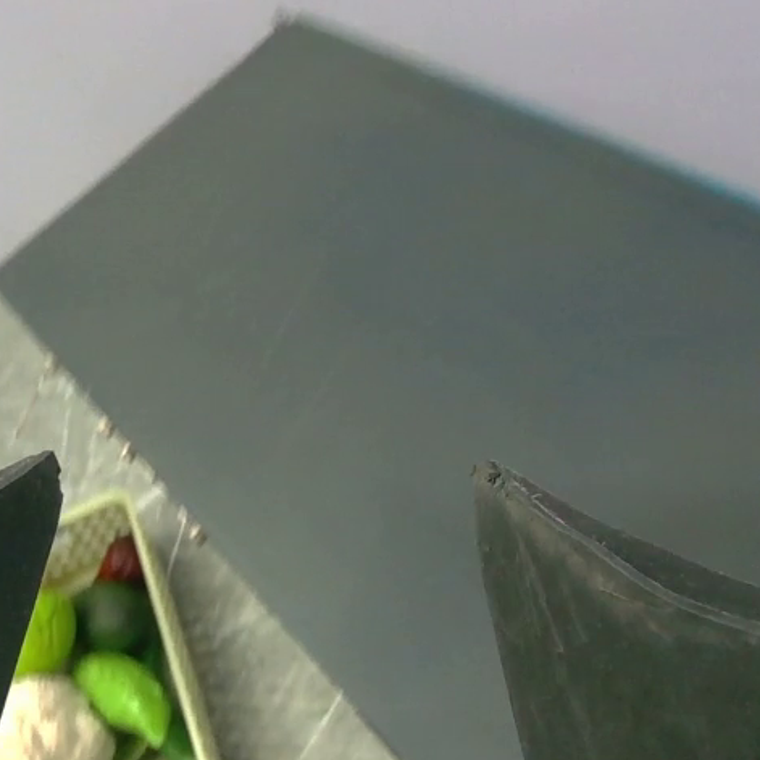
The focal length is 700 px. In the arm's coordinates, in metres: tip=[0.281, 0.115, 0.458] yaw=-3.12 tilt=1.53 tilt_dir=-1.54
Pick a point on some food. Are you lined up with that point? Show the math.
Food: pixel (125, 693)
Spot straight below the gripper: (363, 674)
Offset right in the image ≈ -0.199 m
Offset up in the image ≈ 0.052 m (as if seen from straight overhead; perspective puts the point's pixel below the landing spot)
Image right, in the arm's axes = (cos(yaw), sin(yaw)) = (cos(-3.12), sin(-3.12)) = (-1.000, -0.022)
Image up, in the arm's axes = (-sin(yaw), cos(yaw)) = (0.022, -1.000)
Move = offset right × image right + offset up × image up = -0.199 × (-1.000, -0.022) + 0.052 × (0.022, -1.000) = (0.200, -0.048) m
Target = tip + move = (0.281, 0.115) + (0.200, -0.048) = (0.481, 0.067) m
Distance to move = √(0.200² + (-0.048)²) = 0.206 m
Lined up (within 0.02 m)? 0.206 ≥ 0.02, so no
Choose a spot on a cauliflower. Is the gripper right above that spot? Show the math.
Cauliflower: pixel (54, 741)
Spot straight below the gripper: (363, 674)
Offset right in the image ≈ -0.234 m
Offset up in the image ≈ 0.016 m (as if seen from straight overhead; perspective puts the point's pixel below the landing spot)
Image right, in the arm's axes = (cos(yaw), sin(yaw)) = (cos(-3.12), sin(-3.12)) = (-1.000, -0.022)
Image up, in the arm's axes = (-sin(yaw), cos(yaw)) = (0.022, -1.000)
Move = offset right × image right + offset up × image up = -0.234 × (-1.000, -0.022) + 0.016 × (0.022, -1.000) = (0.234, -0.011) m
Target = tip + move = (0.281, 0.115) + (0.234, -0.011) = (0.515, 0.104) m
Distance to move = √(0.234² + (-0.011)²) = 0.234 m
Lined up (within 0.02 m)? 0.234 ≥ 0.02, so no
